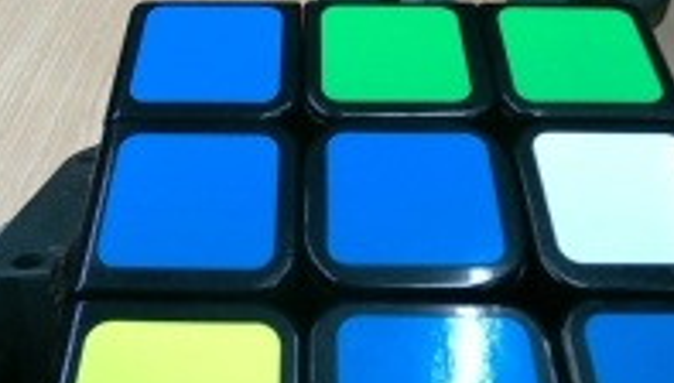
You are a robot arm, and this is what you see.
**Question:** How much distance lies between the spot at x=429, y=319 and the spot at x=648, y=80, point to point in inches?
**Answer:** That's roughly 1.7in.

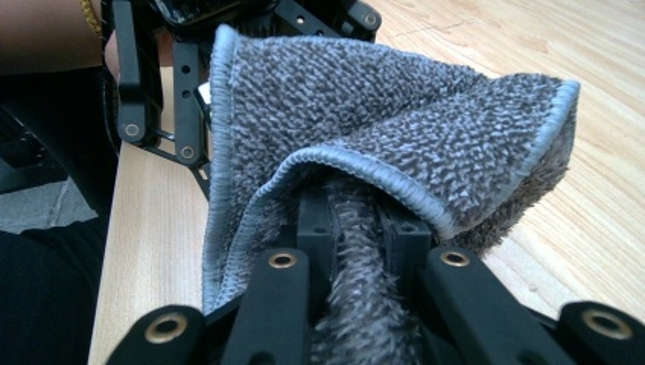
**Question:** How much distance lies between the spot at x=55, y=326 and the spot at x=388, y=215, point to point in inches?
**Answer:** That's roughly 9.8in.

